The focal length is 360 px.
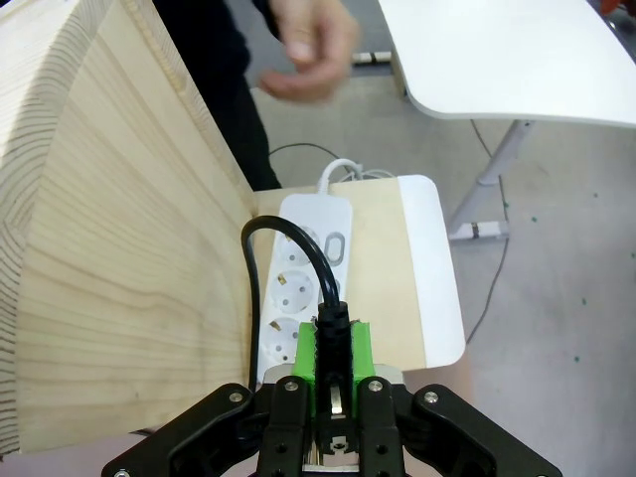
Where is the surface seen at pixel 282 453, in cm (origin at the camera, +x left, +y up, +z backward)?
(0.9, -4.9, -7.6)

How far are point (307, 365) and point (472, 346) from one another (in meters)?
1.280

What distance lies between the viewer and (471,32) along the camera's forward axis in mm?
543

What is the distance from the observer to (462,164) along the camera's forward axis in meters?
1.451

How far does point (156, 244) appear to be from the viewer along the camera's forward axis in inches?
6.60

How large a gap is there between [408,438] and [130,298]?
123 millimetres

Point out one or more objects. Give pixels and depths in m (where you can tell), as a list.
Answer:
- white side table (517, 54): 0.523 m
- cord (282, 225)
- power strip (299, 283): 0.313 m

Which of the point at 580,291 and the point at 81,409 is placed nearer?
the point at 81,409

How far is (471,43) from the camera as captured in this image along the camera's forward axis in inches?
20.98

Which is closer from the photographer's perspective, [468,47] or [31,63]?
[31,63]

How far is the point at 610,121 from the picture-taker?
47.1 centimetres

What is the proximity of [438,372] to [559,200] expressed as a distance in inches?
56.26

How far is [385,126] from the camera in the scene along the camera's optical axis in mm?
1546

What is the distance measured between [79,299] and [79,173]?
0.045 metres

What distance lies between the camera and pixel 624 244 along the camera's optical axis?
4.168ft

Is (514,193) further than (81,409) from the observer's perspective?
Yes

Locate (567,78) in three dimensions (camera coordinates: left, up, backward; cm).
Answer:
(-46.3, 31.4, -50.3)

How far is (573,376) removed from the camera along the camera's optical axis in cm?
112.0
